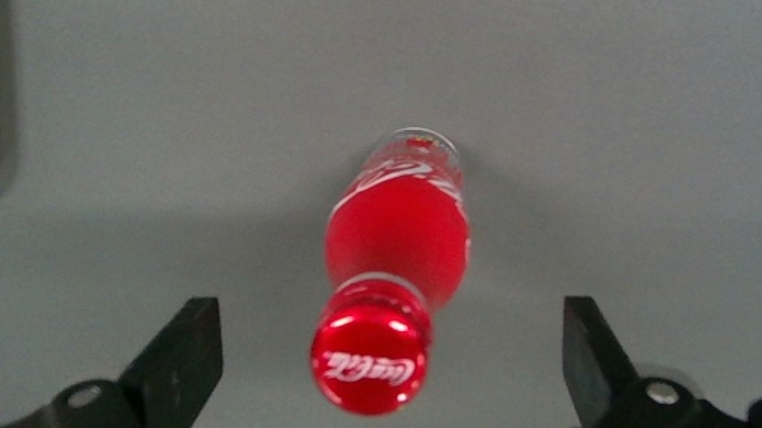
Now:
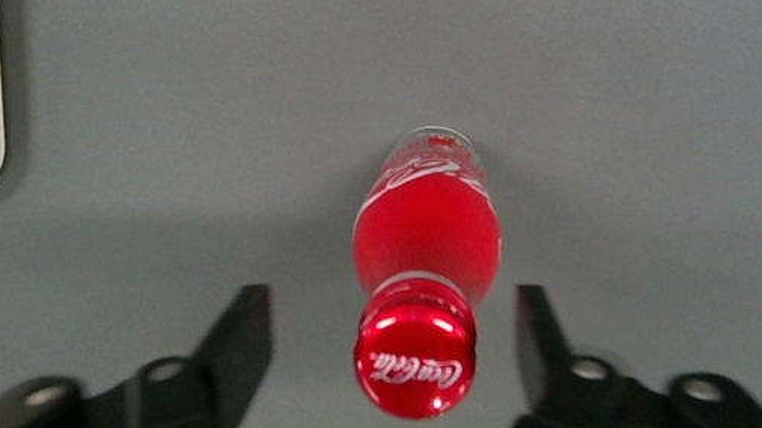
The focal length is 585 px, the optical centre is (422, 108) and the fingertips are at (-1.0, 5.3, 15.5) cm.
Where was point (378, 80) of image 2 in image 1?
[360, 83]
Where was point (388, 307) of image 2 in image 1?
[344, 308]
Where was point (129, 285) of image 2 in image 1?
[117, 284]
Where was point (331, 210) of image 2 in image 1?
[314, 211]
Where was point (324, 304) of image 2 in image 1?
[309, 303]
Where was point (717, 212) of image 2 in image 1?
[695, 211]
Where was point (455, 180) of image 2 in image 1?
[424, 182]
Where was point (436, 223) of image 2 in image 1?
[401, 224]
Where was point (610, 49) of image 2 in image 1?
[588, 50]
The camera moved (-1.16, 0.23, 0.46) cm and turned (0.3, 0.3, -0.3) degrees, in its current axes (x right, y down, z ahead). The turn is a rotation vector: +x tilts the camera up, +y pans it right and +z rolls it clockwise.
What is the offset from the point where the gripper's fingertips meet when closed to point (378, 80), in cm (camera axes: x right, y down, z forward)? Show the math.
Same point in image 1: (360, 83)
Lens distortion: small
With the camera's turn undone = (360, 83) rotated by (-0.3, -0.3, 0.3) degrees = (357, 86)
Disparity in x = 357 − 378 = -21 px
Pixels from centre = 357 − 422 = -65 px
Depth = (focal length × move right − pixels from centre × move ahead) / disparity = (585 × (-1.16) − (-65) × 0.46) / (-21) = (-678.6 − (-29.9)) / (-21) = -648.7 / (-21) = 30.9 cm
Right of the camera = (x − centre x) × depth / focal length = (378 − 422) × 30.9 / 585 = -2.3 cm
Down from the camera = (y − centre y) × depth / focal length = (80 − 108) × 30.9 / 585 = -1.5 cm
From the fingertips = (right, down, depth) − fingertips = (-2.3, -1.5, 30.9) − (-1.0, 5.3, 15.5) = (-1.3, -6.8, 15.4) cm
Between the fingers? no
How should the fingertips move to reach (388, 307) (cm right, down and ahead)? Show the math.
Same point in image 1: (344, 308)
Lens distortion: small
With the camera's turn undone = (344, 308) rotated by (-0.3, -0.3, 0.3) degrees = (340, 311)
Disparity in x = 340 − 388 = -48 px
Pixels from centre = 340 − 422 = -82 px
Depth = (focal length × move right − pixels from centre × move ahead) / disparity = (585 × (-1.16) − (-82) × 0.46) / (-48) = (-678.6 − (-37.72)) / (-48) = -640.88 / (-48) = 13.4 cm
Right of the camera = (x − centre x) × depth / focal length = (388 − 422) × 13.4 / 585 = -0.8 cm
Down from the camera = (y − centre y) × depth / focal length = (307 − 108) × 13.4 / 585 = 4.6 cm
From the fingertips = (right, down, depth) − fingertips = (-0.8, 4.6, 13.4) − (-1.0, 5.3, 15.5) = (0.2, -0.7, -2.1) cm
Between the fingers? yes
